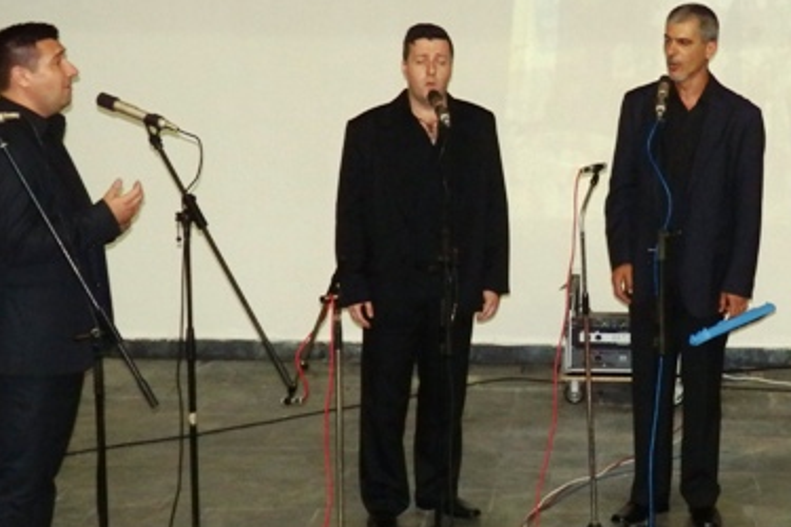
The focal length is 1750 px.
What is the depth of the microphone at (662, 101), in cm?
568.0
